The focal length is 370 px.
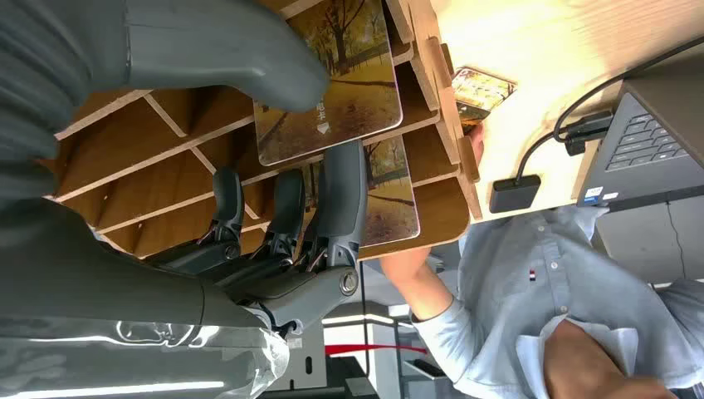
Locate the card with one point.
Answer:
(333, 91)

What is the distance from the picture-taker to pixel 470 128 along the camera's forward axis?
33.5 cm
